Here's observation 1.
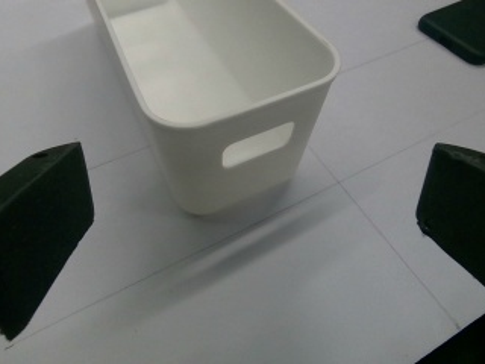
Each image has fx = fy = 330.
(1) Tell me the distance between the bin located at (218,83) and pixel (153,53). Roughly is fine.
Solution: ~7 cm.
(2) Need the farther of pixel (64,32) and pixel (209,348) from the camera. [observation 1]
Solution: Pixel (64,32).
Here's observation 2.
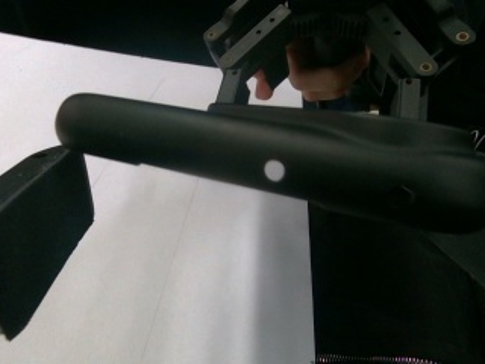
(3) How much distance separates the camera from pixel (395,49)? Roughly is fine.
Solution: ~16 cm.
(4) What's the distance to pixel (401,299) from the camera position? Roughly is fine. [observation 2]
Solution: ~26 cm.
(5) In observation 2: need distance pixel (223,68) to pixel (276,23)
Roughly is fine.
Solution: ~4 cm.
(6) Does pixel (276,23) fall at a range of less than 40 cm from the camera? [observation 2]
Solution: Yes.
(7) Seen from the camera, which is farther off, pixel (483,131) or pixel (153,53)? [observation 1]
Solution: Pixel (153,53).
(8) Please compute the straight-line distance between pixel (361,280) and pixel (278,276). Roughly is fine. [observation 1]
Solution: ~5 cm.
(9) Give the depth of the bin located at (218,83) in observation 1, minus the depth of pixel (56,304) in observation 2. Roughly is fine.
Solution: 6 cm.
